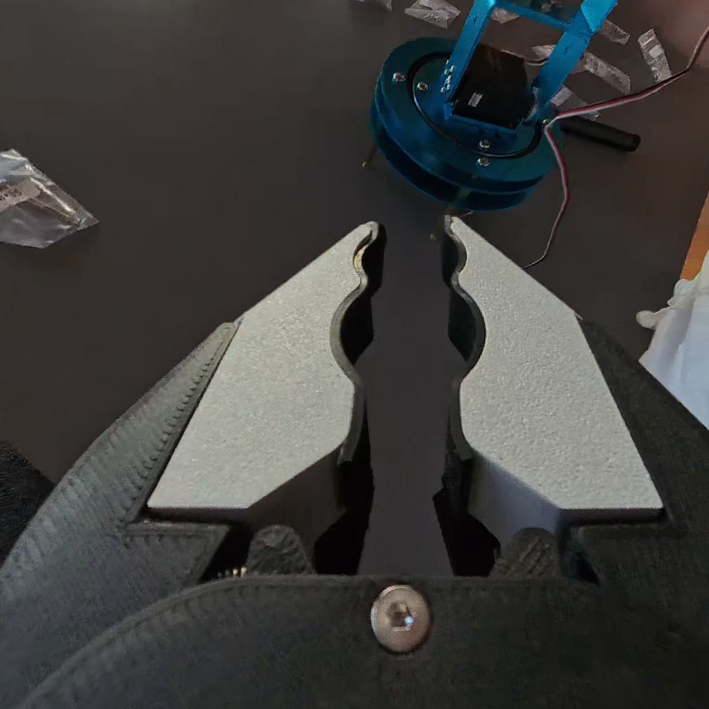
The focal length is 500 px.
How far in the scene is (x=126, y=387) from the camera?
0.818 ft

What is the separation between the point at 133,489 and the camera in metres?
0.075

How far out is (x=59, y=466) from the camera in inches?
9.21

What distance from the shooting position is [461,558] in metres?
0.256

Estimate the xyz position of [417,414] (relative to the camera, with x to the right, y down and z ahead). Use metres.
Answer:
(0.036, 0.029, 0.278)

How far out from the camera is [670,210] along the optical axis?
0.400 metres

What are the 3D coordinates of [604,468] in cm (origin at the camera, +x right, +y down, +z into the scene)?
(3.5, 1.5, 6.8)

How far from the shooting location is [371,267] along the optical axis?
4.87 inches

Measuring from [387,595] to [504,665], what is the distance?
0.013 metres

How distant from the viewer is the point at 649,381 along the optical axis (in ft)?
0.257

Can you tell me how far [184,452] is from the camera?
78 mm

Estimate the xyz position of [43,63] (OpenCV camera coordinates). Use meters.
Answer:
(-0.186, -0.178, 0.301)

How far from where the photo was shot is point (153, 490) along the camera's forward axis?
74 mm
